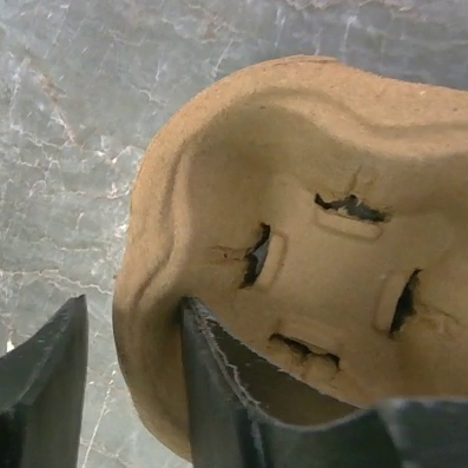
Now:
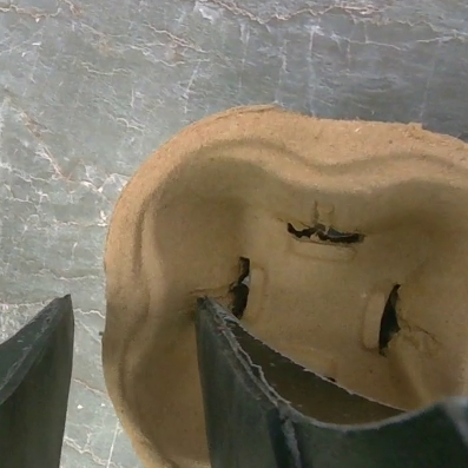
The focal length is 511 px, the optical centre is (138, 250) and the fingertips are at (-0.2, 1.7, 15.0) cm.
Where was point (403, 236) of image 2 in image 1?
[433, 220]
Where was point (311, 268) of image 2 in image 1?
[333, 242]
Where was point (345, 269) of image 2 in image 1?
[368, 247]
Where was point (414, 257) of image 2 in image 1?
[440, 243]
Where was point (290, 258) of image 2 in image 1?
[313, 230]
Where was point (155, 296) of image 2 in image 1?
[179, 243]
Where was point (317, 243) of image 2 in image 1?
[344, 217]
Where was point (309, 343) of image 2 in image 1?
[319, 318]
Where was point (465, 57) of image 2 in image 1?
out of view
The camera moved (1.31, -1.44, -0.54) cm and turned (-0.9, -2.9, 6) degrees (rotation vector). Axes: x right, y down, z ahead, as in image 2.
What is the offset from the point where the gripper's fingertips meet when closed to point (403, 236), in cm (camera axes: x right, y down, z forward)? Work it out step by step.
Same point in image 1: (433, 220)
Lens distortion: small
Without the rotation = (433, 220) rotated by (0.9, 2.9, -6) degrees = (464, 178)
Shift in x = 464 - 403 = 61 px
Pixels from centre = 464 - 138 = 326 px
Depth = (focal length · move right - pixels from centre · move ahead) / shift = (511 · 1.31 - 326 · (-0.54)) / 61 = (669.41 - (-176.04)) / 61 = 845.45 / 61 = 13.9 cm
Right of the camera = (x - centre x) · depth / focal length = (403 - 138) · 13.9 / 511 = 7.2 cm
Down from the camera = (y - centre y) · depth / focal length = (236 - 250) · 13.9 / 511 = -0.4 cm
Offset = (right, down, depth) - fingertips = (7.2, -0.4, 13.9) - (-0.2, 1.7, 15.0) = (7.4, -2.1, -1.1) cm
Between the fingers? no
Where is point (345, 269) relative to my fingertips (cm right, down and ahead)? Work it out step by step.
Same point in image 1: (368, 247)
Lens distortion: small
Without the rotation = (368, 247) rotated by (0.9, 2.9, -6) degrees = (398, 213)
Shift in y = 213 - 269 = -56 px
Pixels from centre = 213 - 250 = -37 px
Depth = (focal length · move down - pixels from centre · move ahead) / shift = (511 · (-1.44) - (-37) · (-0.54)) / (-56) = (-735.84 - 19.98) / (-56) = -755.82 / (-56) = 13.5 cm
Right of the camera = (x - centre x) · depth / focal length = (345 - 138) · 13.5 / 511 = 5.5 cm
Down from the camera = (y - centre y) · depth / focal length = (269 - 250) · 13.5 / 511 = 0.5 cm
Offset = (right, down, depth) - fingertips = (5.5, 0.5, 13.5) - (-0.2, 1.7, 15.0) = (5.7, -1.2, -1.5) cm
Between the fingers? no
